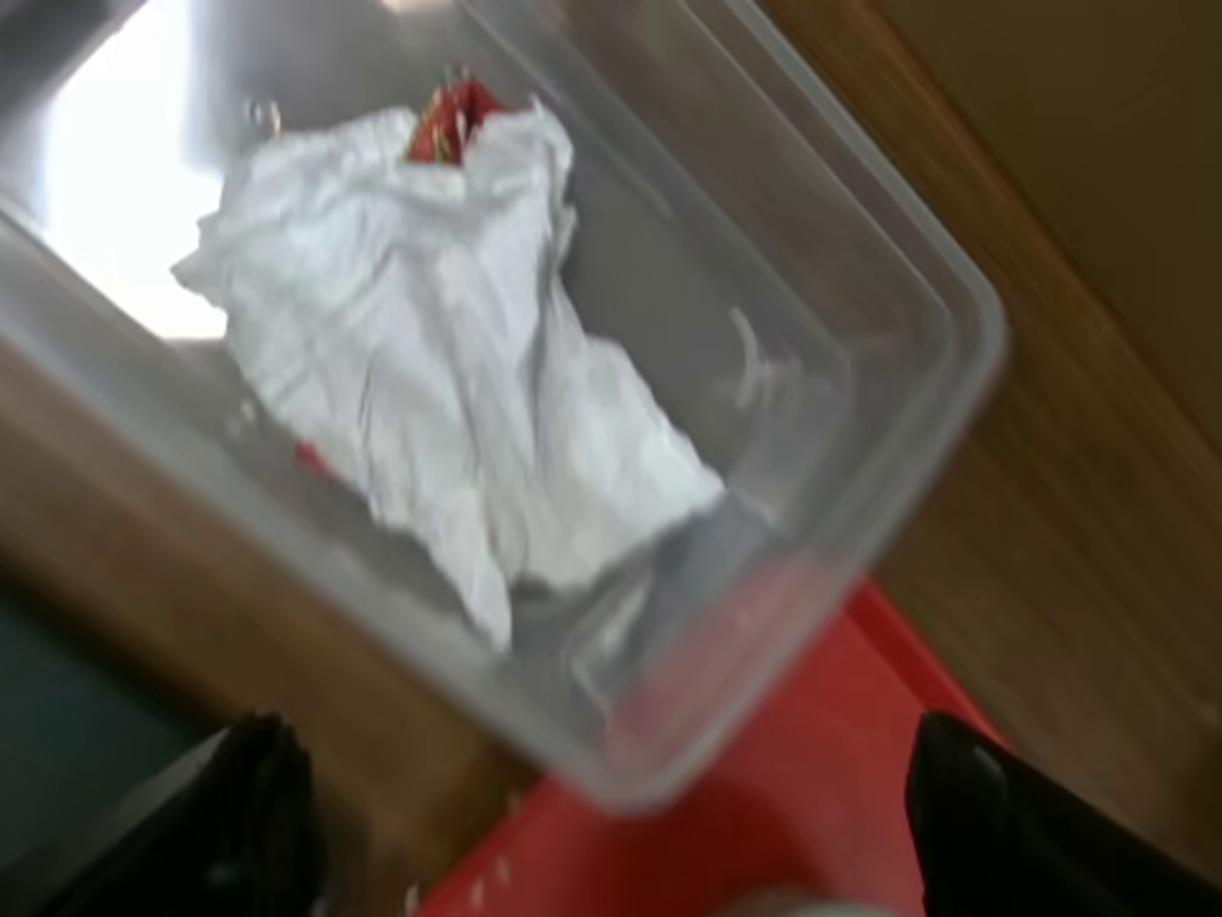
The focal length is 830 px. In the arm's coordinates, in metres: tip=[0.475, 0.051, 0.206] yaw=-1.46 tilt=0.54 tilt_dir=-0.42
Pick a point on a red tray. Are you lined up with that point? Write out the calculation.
Red tray: pixel (790, 816)
Spot straight below the gripper: (439, 562)
Gap right in the picture ≈ 0.149 m
Gap up in the picture ≈ -0.114 m
Picture right, in the arm's axes = (cos(yaw), sin(yaw)) = (cos(-1.46), sin(-1.46)) = (0.111, -0.994)
Picture up, in the arm's axes = (-sin(yaw), cos(yaw)) = (0.994, 0.111)
Move = gap right · picture right + gap up · picture up = 0.149 · (0.111, -0.994) + (-0.114) · (0.994, 0.111) = (-0.097, -0.161) m
Goal = tip + move = (0.475, 0.051) + (-0.097, -0.161) = (0.378, -0.110) m
Distance to move = √((-0.097)² + (-0.161)²) = 0.188 m
Lined up (within 0.02 m)? 0.188 ≥ 0.02, so no
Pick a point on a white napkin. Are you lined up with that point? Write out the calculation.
White napkin: pixel (378, 258)
Spot straight below the gripper: (439, 562)
Gap right in the picture ≈ -0.021 m
Gap up in the picture ≈ 0.100 m
Picture right, in the arm's axes = (cos(yaw), sin(yaw)) = (cos(-1.46), sin(-1.46)) = (0.111, -0.994)
Picture up, in the arm's axes = (-sin(yaw), cos(yaw)) = (0.994, 0.111)
Move = gap right · picture right + gap up · picture up = -0.021 · (0.111, -0.994) + 0.100 · (0.994, 0.111) = (0.097, 0.032) m
Goal = tip + move = (0.475, 0.051) + (0.097, 0.032) = (0.572, 0.083) m
Distance to move = √(0.097² + 0.032²) = 0.102 m
Lined up (within 0.02 m)? 0.102 ≥ 0.02, so no
